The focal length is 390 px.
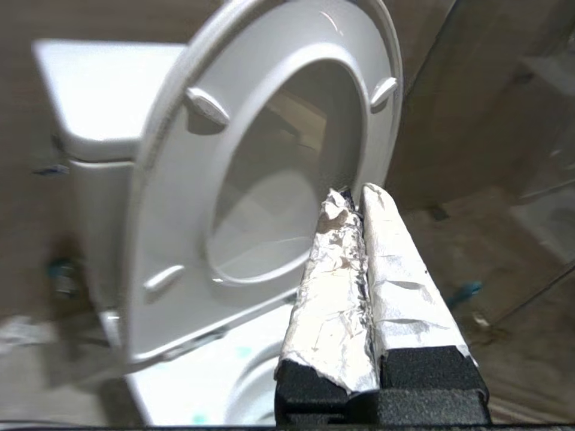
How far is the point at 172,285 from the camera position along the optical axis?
0.49m

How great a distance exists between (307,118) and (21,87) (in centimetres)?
41.9

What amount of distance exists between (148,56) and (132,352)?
38.1 cm

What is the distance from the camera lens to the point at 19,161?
67.4 cm

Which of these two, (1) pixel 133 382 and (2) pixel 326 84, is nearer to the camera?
(2) pixel 326 84

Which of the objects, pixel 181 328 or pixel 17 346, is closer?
pixel 181 328

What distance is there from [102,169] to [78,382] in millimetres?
790

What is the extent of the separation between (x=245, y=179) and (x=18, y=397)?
83.5 centimetres

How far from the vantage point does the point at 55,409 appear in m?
0.93

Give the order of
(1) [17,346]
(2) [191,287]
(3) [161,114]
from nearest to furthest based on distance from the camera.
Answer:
(3) [161,114]
(2) [191,287]
(1) [17,346]

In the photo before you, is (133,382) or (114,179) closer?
(114,179)

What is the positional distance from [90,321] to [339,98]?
92.0cm

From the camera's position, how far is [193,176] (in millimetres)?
411

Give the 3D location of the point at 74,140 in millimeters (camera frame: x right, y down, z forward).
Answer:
(-199, -71, 388)

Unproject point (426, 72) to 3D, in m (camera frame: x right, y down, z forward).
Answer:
(0.309, -0.320, 0.856)

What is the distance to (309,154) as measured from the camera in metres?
0.55

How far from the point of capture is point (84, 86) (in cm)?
43.4

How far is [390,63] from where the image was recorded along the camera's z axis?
1.502 ft

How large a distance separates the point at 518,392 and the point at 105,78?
1.24 m

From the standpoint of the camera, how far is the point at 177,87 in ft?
1.15

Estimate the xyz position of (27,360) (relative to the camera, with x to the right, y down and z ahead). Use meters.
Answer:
(-0.618, 0.347, 0.989)

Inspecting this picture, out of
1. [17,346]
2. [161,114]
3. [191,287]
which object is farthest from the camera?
[17,346]

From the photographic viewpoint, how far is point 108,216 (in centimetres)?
45.1
